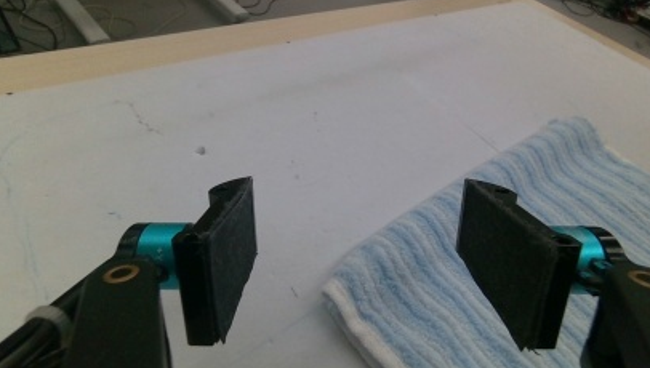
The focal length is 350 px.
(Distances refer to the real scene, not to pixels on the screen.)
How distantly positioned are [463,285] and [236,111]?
175 mm

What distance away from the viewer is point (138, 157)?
0.631 ft

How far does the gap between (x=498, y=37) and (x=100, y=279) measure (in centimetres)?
48.5

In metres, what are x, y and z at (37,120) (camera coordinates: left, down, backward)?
(0.165, -0.036, -0.196)

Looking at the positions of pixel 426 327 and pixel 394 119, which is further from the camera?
pixel 394 119

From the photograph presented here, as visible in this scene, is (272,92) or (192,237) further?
(272,92)

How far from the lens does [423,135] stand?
10.22 inches

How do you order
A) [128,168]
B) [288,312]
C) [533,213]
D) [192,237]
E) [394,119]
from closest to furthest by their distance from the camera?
[192,237] < [288,312] < [128,168] < [533,213] < [394,119]

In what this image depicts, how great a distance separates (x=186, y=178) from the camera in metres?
0.189

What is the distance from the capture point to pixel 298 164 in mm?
212

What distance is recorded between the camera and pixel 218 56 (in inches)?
10.74

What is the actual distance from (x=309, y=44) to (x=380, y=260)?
0.731 ft

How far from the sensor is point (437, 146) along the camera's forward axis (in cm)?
25.4

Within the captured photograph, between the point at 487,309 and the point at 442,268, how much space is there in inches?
1.11

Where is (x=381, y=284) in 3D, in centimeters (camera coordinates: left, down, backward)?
(-2.7, 4.8, -16.8)

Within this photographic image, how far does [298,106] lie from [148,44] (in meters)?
0.132

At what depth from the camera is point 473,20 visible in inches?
17.40

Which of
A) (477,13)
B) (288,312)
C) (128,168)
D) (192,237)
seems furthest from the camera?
(477,13)

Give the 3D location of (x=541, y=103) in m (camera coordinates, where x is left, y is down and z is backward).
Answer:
(-0.211, -0.079, -0.337)

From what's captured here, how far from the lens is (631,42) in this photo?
2411mm

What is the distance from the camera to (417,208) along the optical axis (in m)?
0.201

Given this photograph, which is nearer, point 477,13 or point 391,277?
point 391,277

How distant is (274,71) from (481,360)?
234 millimetres
